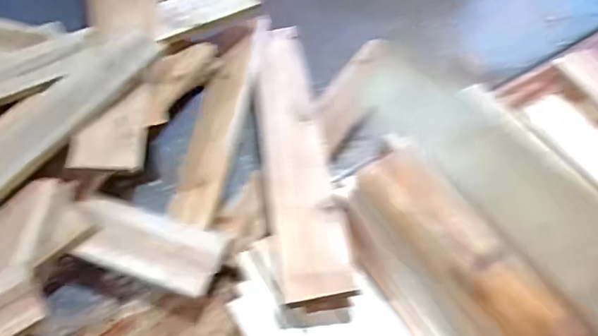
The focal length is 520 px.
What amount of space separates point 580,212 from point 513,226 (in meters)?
0.055

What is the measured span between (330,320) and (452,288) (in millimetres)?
132

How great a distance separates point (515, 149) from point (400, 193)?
0.188m

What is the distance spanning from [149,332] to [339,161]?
0.339m

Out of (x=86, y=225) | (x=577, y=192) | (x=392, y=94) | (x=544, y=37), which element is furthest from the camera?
(x=544, y=37)

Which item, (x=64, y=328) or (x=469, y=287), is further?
(x=64, y=328)

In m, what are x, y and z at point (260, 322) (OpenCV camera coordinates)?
(-0.039, 0.158, 0.535)

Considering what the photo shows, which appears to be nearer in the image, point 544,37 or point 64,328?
point 64,328

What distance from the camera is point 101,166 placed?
61.3 centimetres

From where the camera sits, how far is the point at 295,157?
26.60 inches

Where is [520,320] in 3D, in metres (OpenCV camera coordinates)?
(0.221, 0.152, 0.519)

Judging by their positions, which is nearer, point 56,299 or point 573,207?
point 573,207

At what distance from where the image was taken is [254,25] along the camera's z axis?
0.872 metres

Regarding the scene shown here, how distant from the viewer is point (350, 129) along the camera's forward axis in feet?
2.491

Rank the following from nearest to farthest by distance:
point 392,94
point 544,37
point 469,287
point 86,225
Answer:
point 469,287 → point 86,225 → point 392,94 → point 544,37

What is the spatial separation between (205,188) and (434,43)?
27.78 inches

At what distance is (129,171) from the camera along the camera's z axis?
0.620 metres

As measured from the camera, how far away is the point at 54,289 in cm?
64.3

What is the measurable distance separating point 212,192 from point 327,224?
0.181 m

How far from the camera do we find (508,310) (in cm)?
52.5

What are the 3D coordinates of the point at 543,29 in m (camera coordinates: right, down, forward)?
(0.497, -0.282, 1.062)

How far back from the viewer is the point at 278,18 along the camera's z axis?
1158 millimetres

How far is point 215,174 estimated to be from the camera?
0.708 meters
